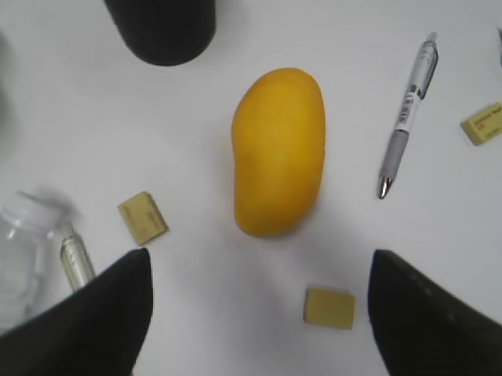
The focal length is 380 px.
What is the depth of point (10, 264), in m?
0.27
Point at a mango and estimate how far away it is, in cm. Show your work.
Location: (278, 152)
Edge pixels: (278, 69), (278, 235)
Apparent size = 235 − 69 = 166 px
Actual size ≈ 11.2 cm
Distance from the camera = focal length × actual size / apparent size = 380 × 11.2 / 166 = 25.6 cm
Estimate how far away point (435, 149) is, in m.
0.30
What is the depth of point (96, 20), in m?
0.31
